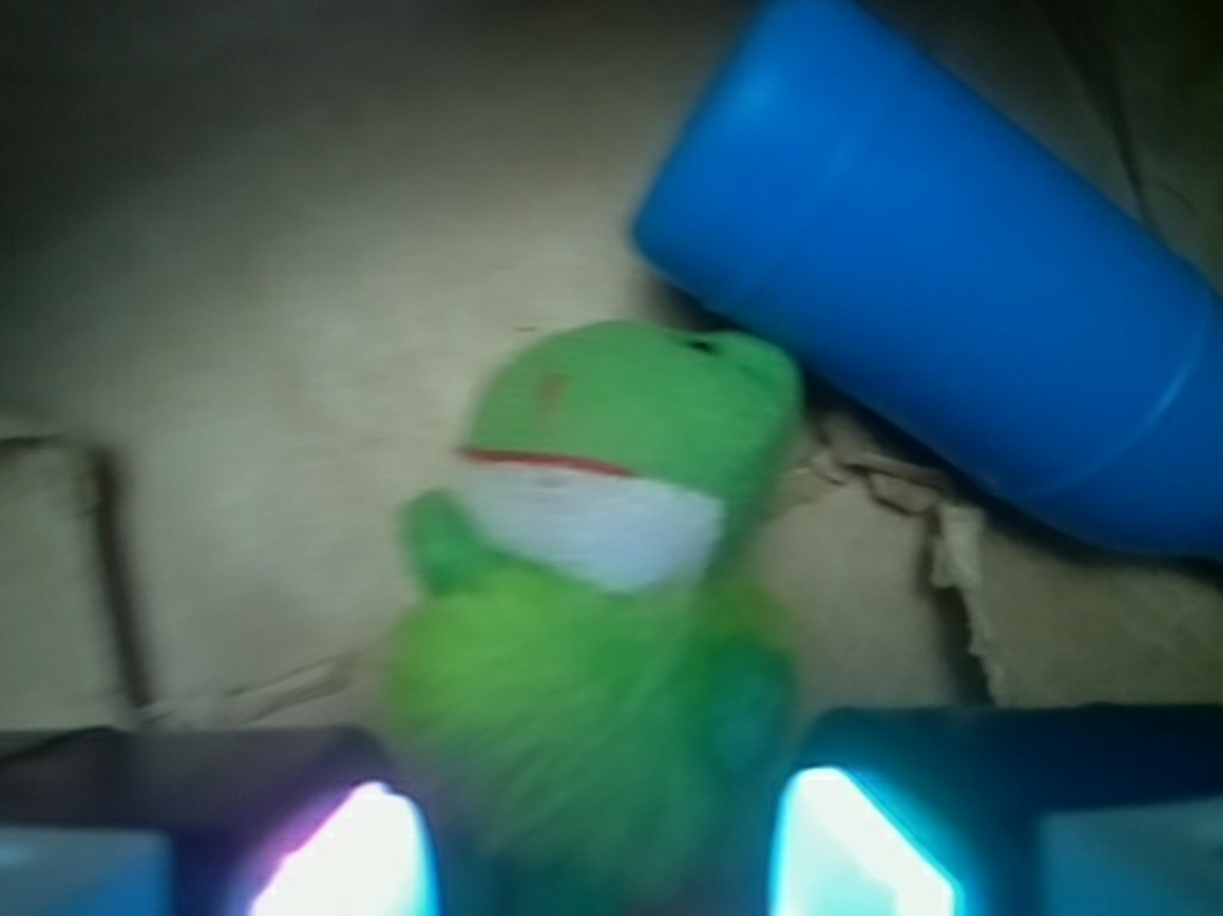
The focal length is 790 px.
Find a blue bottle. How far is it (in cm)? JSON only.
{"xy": [845, 203], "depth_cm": 7.3}
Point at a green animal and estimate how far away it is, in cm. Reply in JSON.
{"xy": [591, 679], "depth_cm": 7.9}
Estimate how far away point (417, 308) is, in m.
0.105
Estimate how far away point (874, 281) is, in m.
0.076
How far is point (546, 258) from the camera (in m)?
0.105
